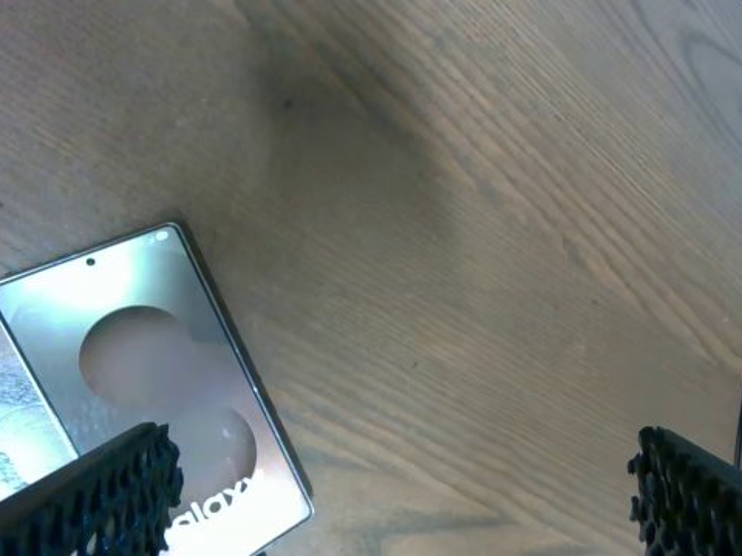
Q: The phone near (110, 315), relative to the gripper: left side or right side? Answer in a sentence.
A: To center on the phone, the arm must translate left.
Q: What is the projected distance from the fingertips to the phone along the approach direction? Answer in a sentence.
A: The phone lies ahead of the gripper tips, along the gripper axis, by 120 millimetres.
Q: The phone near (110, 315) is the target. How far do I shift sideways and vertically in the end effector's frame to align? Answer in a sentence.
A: The alignment correction needed for the phone near (110, 315) in the tool frame is 136 millimetres to the left and 40 millimetres down.
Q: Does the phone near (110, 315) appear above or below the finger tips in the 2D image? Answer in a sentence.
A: In the 2D image, the phone near (110, 315) is above the finger tips.
